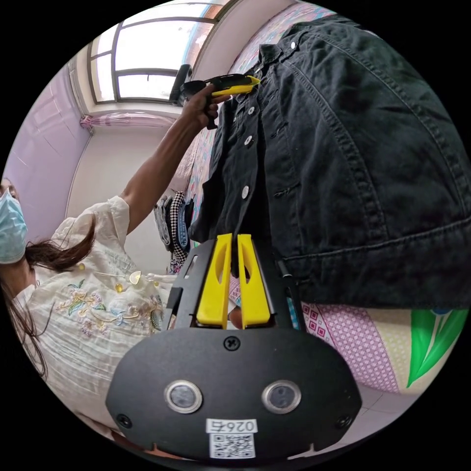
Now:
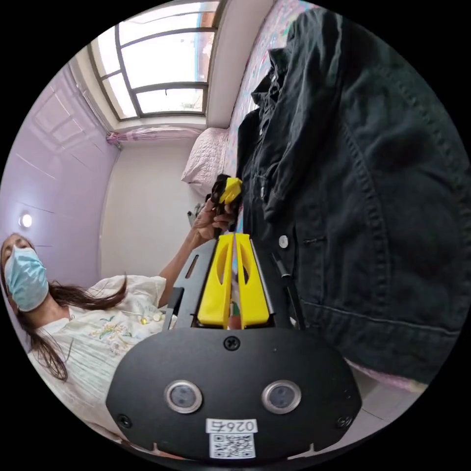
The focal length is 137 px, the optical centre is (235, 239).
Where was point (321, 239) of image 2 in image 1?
[294, 186]
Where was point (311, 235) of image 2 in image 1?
[283, 186]
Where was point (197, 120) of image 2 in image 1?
[173, 110]
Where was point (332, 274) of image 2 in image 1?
[312, 215]
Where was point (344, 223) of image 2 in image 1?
[319, 159]
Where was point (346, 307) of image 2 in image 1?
[335, 246]
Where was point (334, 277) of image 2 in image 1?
[314, 217]
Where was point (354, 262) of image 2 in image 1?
[335, 190]
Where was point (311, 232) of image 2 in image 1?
[283, 183]
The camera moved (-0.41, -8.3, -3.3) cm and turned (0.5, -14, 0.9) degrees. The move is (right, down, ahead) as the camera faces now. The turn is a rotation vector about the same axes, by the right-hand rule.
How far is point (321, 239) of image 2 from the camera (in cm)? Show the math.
Match in image 1: (294, 186)
Lens distortion: too large to triangulate
Depth: about 20.1 cm
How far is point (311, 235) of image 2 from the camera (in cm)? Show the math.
Match in image 1: (283, 186)
Lens distortion: too large to triangulate
Depth: about 22.4 cm
